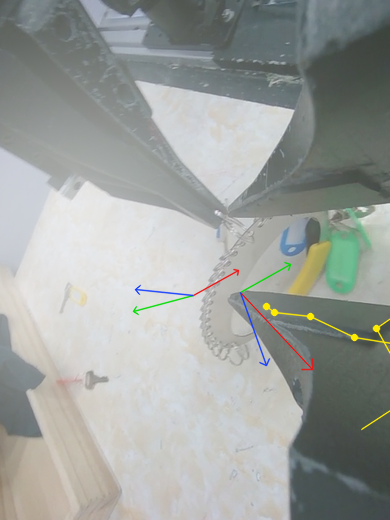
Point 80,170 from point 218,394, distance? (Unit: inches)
9.2 in
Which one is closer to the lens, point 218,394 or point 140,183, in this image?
point 140,183
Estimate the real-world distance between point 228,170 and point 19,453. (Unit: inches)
21.9 in
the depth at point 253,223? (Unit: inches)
7.7 in
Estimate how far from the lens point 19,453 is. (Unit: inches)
20.6 in
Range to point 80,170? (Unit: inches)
6.8 in
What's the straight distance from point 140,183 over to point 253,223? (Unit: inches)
3.0 in
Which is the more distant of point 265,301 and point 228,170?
point 228,170
